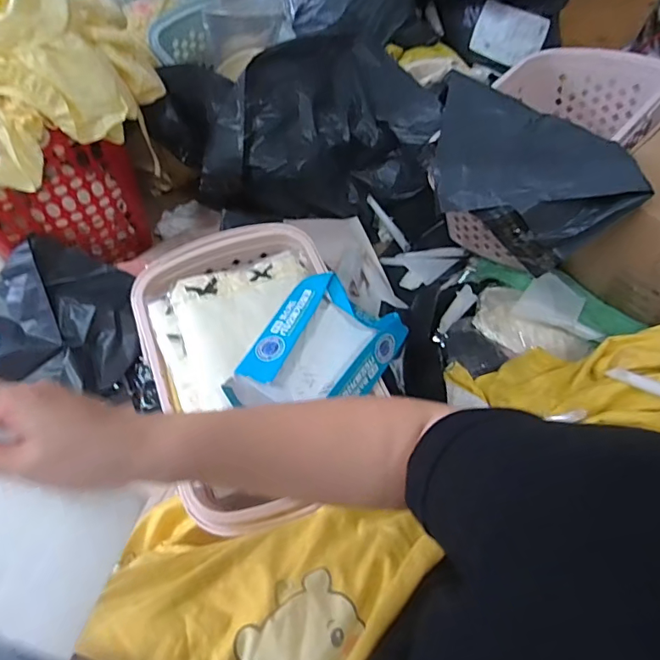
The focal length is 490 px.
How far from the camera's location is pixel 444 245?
106.5 centimetres

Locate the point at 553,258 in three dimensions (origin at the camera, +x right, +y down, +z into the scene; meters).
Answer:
(0.370, -0.120, 0.820)

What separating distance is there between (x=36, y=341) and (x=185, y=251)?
32.9 cm

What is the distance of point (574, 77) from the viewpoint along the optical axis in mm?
1006

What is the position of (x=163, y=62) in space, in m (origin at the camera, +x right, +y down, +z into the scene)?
(-0.347, -0.558, 0.979)

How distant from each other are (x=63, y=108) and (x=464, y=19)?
0.898 metres

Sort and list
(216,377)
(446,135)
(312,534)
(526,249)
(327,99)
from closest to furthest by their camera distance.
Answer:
(312,534) < (216,377) < (526,249) < (446,135) < (327,99)

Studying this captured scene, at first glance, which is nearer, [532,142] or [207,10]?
[532,142]

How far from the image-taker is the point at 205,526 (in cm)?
60.3

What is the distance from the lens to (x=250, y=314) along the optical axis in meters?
0.679

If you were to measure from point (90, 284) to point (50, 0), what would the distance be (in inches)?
17.35

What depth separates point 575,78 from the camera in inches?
39.63

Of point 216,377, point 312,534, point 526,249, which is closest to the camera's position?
point 312,534

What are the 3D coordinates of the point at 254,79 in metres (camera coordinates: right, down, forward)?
(-0.144, -0.477, 0.902)

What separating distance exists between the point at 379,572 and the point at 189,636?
0.530ft

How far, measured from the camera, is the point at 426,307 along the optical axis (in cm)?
82.9

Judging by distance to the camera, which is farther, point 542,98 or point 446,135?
point 542,98

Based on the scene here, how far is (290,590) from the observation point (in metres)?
0.409

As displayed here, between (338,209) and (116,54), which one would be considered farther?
(338,209)

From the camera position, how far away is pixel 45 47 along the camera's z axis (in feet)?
1.964

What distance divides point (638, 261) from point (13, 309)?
1069 mm

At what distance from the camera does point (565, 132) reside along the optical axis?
81.9 cm

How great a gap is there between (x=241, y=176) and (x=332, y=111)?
244 millimetres
